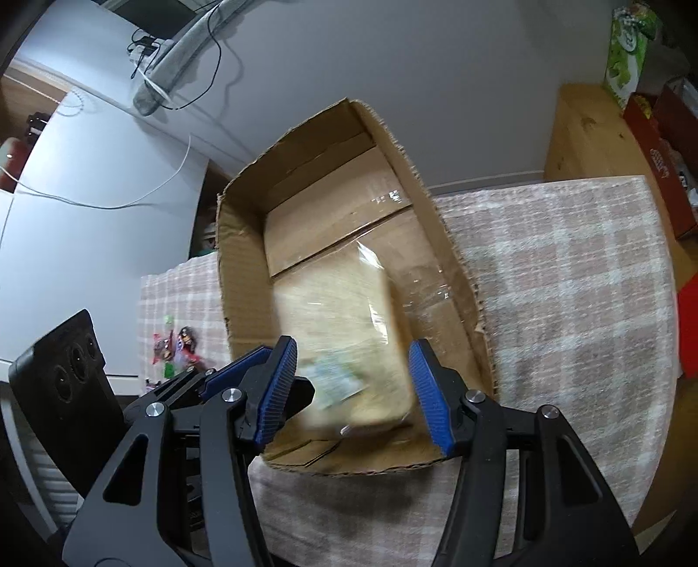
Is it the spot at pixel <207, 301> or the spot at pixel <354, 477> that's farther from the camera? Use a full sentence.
Of the spot at pixel <207, 301> and the spot at pixel <354, 477>, the one with the larger depth is the spot at pixel <207, 301>.
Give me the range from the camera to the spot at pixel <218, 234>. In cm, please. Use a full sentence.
From the lens, the spot at pixel <218, 234> is about 22.8 cm away.
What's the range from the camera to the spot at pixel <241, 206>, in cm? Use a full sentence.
The spot at pixel <241, 206> is at a depth of 26.0 cm.
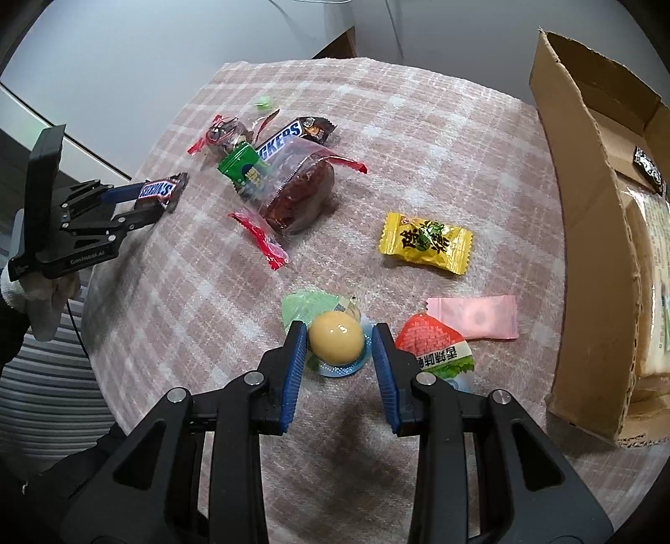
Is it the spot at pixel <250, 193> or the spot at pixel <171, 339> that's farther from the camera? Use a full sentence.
Of the spot at pixel <250, 193> and the spot at pixel <171, 339>, the one with the larger depth is the spot at pixel <171, 339>.
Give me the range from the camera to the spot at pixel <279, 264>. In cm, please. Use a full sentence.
From the lens, the spot at pixel <279, 264> is about 13.4 cm away.
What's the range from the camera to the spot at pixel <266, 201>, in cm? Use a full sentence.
The spot at pixel <266, 201> is at a depth of 12.9 cm.
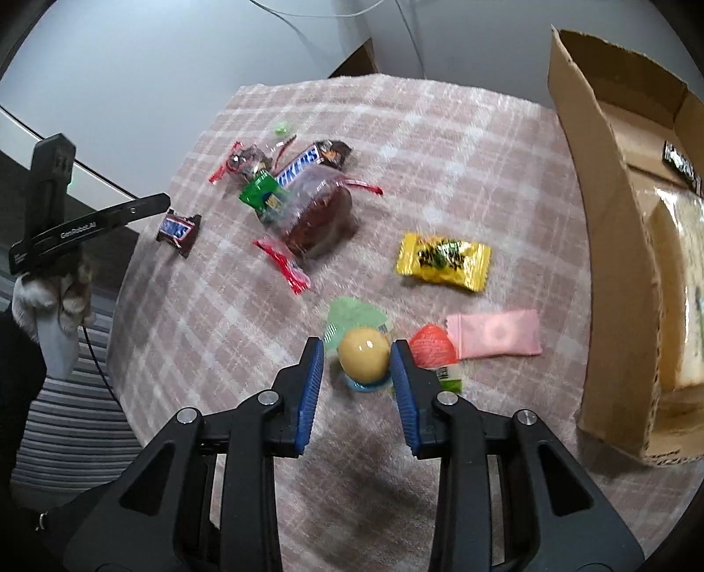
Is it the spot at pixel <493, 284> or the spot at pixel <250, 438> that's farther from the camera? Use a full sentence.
Of the spot at pixel <493, 284> and the spot at pixel <250, 438>, the one with the larger depth is the spot at pixel <493, 284>.
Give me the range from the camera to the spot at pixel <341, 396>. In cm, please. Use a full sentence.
From the lens, the spot at pixel <341, 396> is about 13.5 cm away.
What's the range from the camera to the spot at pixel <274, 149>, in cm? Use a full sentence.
The spot at pixel <274, 149> is at a depth of 19.5 cm.
